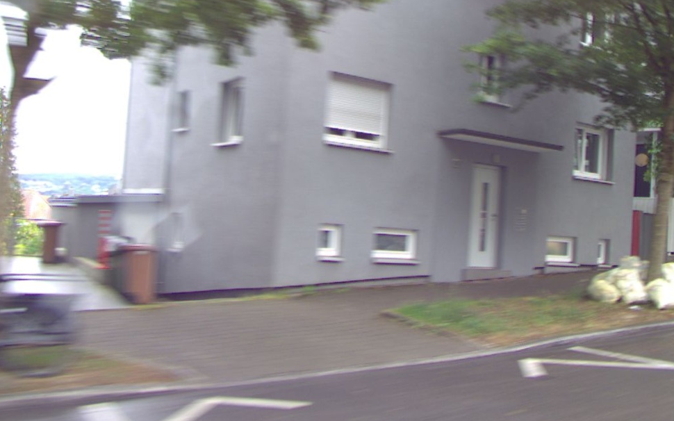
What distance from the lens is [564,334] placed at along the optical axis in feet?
29.1

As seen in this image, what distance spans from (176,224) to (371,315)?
7.15 meters

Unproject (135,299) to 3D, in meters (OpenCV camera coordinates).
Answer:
(-3.08, 1.30, 10.22)

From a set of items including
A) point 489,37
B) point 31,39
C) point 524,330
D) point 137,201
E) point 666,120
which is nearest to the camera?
point 31,39

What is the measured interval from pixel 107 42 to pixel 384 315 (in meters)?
5.82

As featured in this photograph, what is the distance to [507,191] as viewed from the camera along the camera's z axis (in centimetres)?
1474

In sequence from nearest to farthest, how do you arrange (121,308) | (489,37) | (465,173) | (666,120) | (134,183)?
1. (121,308)
2. (489,37)
3. (666,120)
4. (465,173)
5. (134,183)

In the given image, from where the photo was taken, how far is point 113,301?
10.2 m

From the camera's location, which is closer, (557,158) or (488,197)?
(488,197)

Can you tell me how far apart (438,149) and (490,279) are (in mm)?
2576

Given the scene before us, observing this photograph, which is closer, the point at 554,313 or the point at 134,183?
the point at 554,313

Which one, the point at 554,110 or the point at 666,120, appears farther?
the point at 554,110

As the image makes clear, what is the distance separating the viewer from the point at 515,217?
14.8 metres

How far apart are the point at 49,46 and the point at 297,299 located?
567 centimetres

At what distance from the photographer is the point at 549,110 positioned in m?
15.5

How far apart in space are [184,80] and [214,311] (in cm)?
669

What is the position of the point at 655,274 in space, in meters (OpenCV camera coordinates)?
(5.06, 0.97, 11.56)

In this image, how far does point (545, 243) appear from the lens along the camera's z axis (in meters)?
15.8

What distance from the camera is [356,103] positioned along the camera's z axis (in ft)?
41.1

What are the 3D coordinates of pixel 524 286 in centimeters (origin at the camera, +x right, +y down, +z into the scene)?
(333, 131, 1276)

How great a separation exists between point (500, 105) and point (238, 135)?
5642 millimetres

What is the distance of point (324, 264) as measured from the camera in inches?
472

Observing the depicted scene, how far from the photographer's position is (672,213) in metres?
19.4
